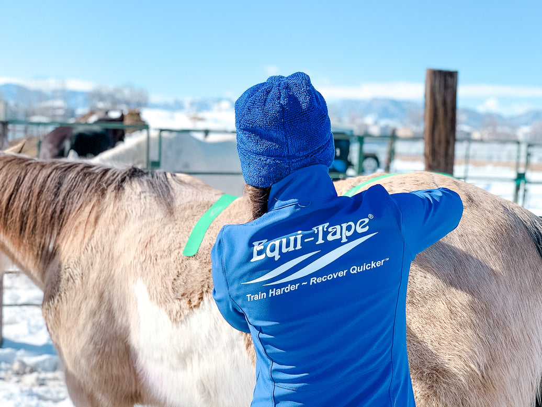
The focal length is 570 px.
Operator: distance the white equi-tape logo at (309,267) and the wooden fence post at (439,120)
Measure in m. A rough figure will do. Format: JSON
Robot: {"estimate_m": 2.55}
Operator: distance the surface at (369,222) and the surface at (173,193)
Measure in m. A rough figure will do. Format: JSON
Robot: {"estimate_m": 1.26}
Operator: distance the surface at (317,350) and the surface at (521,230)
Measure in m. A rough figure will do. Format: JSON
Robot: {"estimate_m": 0.95}
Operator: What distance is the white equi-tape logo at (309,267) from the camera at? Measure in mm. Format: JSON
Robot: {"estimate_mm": 1389}
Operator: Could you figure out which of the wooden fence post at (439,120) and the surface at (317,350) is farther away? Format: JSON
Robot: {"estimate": "wooden fence post at (439,120)"}
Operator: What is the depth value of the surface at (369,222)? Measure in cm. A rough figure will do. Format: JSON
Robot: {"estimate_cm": 141}
